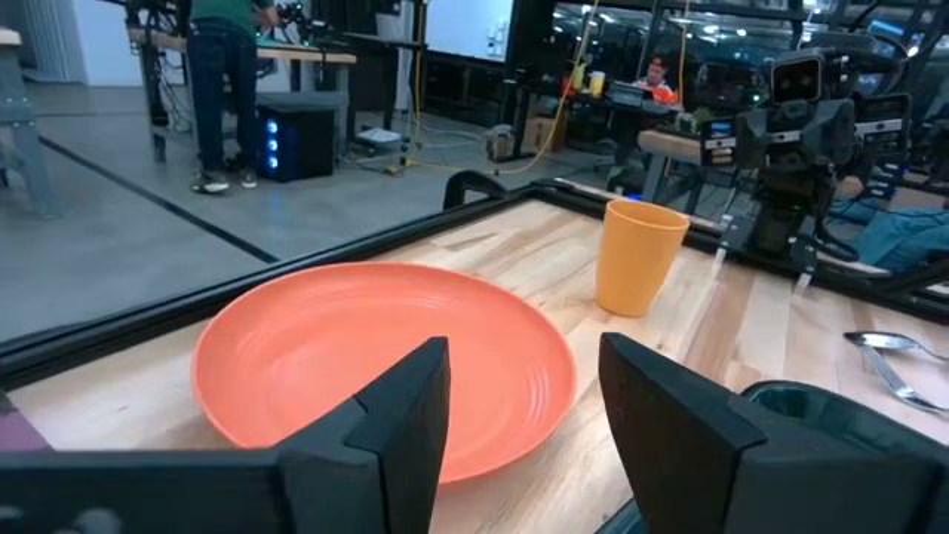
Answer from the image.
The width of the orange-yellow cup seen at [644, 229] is 7 cm.
